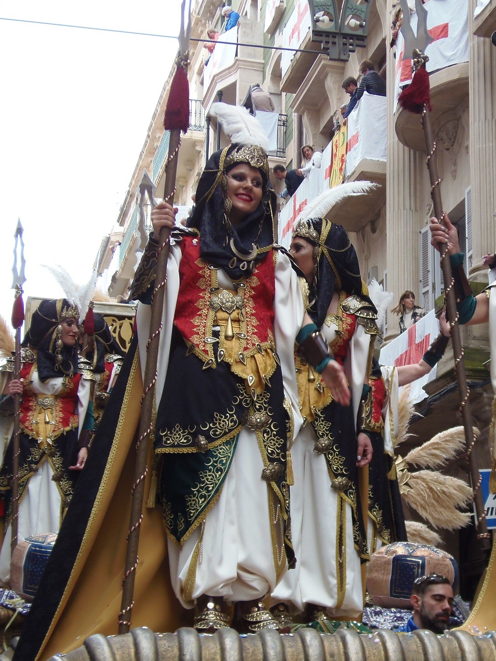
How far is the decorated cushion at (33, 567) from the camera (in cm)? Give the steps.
Endpoints: (53, 532), (27, 601)
Actual size ≈ 36.7 cm
Apparent size = √((53 - 27)² + (601 - 532)²) = 74 px
Focal length ≈ 1140 px
Depth = focal length × actual size / apparent size = 1140 × 36.7 / 74 = 565.4 cm
